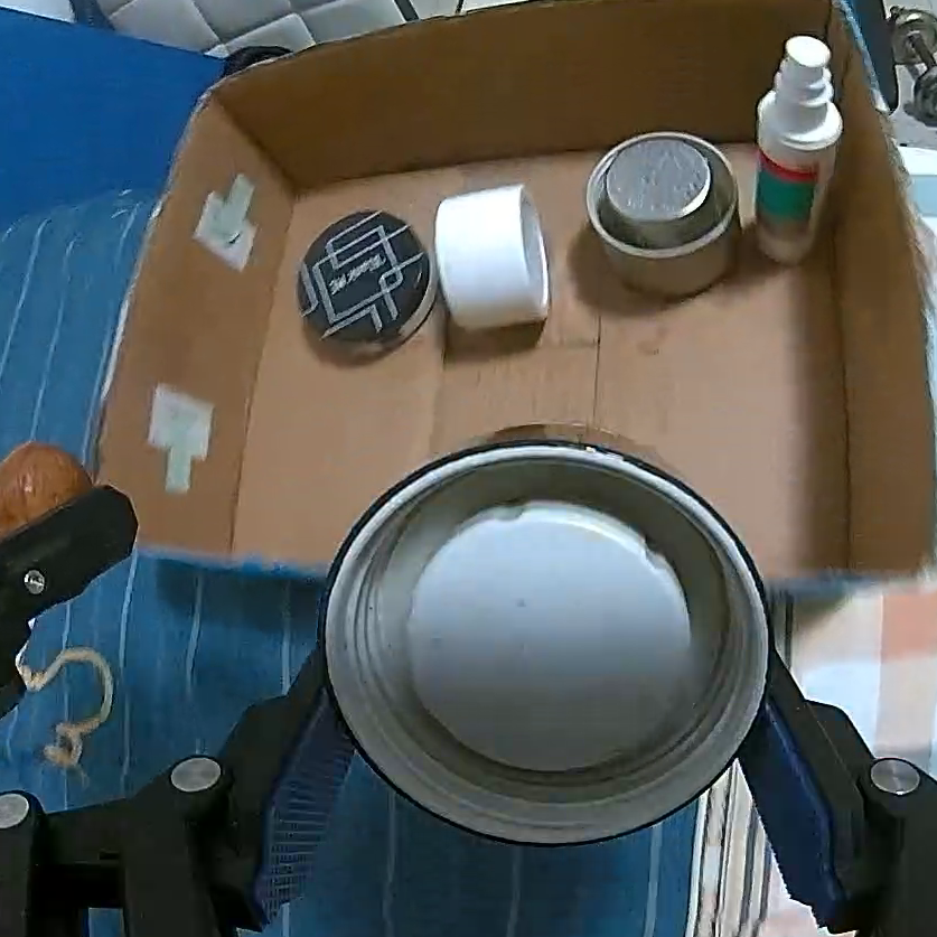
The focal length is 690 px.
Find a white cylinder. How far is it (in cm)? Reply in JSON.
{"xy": [489, 233], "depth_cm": 28.2}
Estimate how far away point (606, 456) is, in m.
0.089
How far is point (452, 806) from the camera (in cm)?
9.1
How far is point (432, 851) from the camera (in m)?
0.291
